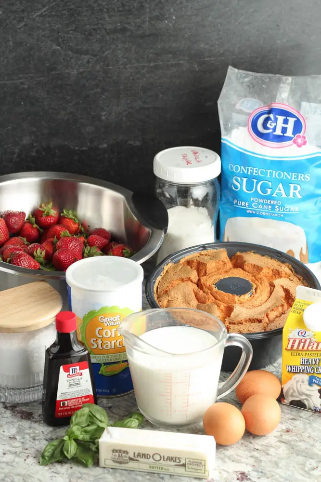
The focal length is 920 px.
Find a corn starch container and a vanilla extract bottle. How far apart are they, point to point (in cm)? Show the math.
Corn starch container: pixel (105, 315), depth: about 103.3 cm
Vanilla extract bottle: pixel (66, 374), depth: about 100.4 cm
Gap across the image: about 7.4 cm
Depth gap = 103.3 - 100.4 = 2.9 cm
Distance = sqrt(gap across the image^2 + depth gap^2) = sqrt(7.4^2 + 2.9^2) = 7.9 cm
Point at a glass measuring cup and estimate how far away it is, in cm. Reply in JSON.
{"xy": [179, 363], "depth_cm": 98.0}
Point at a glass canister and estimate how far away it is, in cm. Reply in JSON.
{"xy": [188, 196], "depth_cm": 133.0}
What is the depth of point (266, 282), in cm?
119.4
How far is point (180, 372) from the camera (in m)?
0.982
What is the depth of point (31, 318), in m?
1.041
